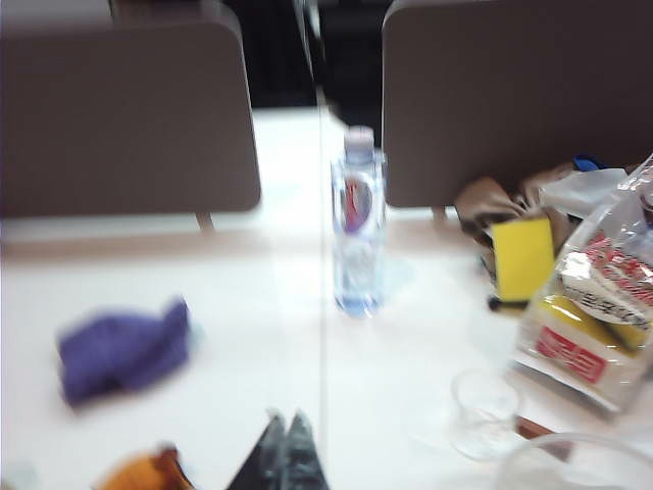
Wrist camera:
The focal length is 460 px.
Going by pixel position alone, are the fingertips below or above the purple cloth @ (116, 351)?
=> below
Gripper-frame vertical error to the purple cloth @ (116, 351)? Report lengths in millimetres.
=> down: 261 mm
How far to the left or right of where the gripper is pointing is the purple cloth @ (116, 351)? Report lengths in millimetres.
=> left: 217 mm
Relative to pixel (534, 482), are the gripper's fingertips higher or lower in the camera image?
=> higher
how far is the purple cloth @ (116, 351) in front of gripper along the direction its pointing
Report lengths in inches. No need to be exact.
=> around 11 in
